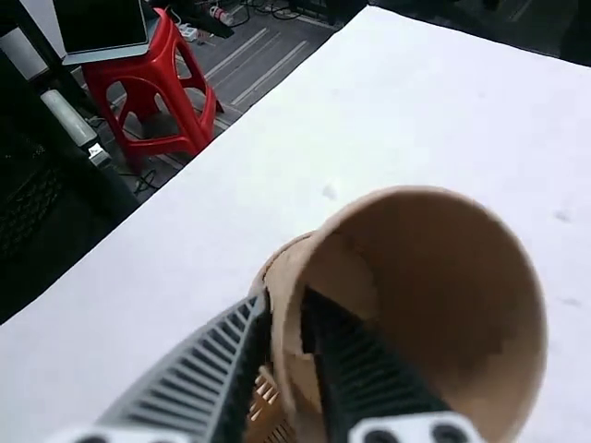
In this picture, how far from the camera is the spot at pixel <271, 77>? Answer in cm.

Somewhere near 158.9 cm.

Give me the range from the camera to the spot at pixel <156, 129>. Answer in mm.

That's 1451 mm.

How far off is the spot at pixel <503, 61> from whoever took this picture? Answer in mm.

487 mm from the camera.

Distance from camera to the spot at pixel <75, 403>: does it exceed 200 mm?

Yes

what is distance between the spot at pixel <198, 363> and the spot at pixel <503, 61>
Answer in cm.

Close to 52.0 cm.

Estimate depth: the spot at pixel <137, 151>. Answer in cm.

Estimated at 133.6 cm.

